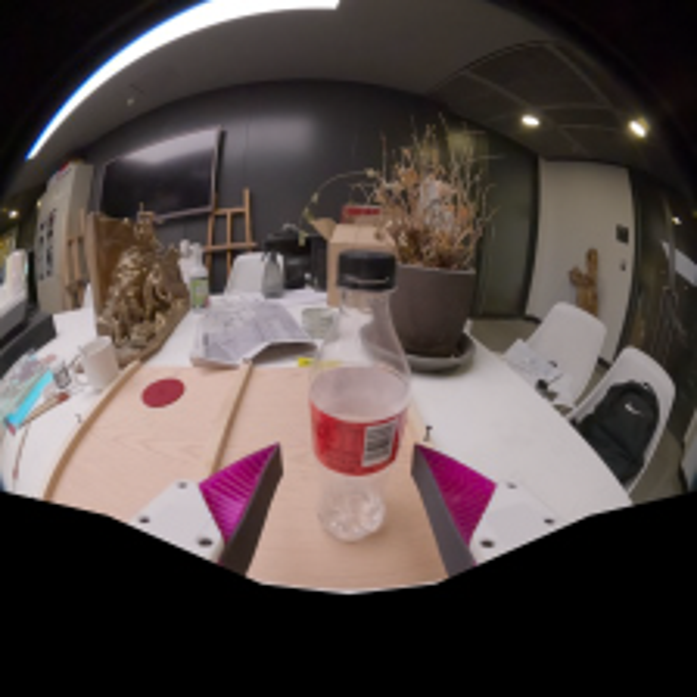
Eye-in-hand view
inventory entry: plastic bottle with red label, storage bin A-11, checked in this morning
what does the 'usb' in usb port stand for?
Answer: universal serial bus
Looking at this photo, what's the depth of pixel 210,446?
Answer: 288 millimeters.
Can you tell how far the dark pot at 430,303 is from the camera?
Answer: 475 millimeters.
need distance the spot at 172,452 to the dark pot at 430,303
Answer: 480 millimeters.
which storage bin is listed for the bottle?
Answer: bin A-11
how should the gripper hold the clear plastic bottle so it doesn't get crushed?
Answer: gently, around the middle
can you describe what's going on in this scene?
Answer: a gripper with pink-and-black fingers is lined up with a clear plastic bottle standing on a wooden board. the board sits on a white table cluttered with papers, a mug, a sculpture and a potted dried plant. behind it there are white chairs, a dark wall with a screen and a wooden easel.
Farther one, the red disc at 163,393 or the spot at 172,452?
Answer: The red disc.
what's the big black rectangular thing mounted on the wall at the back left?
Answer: a tv screen
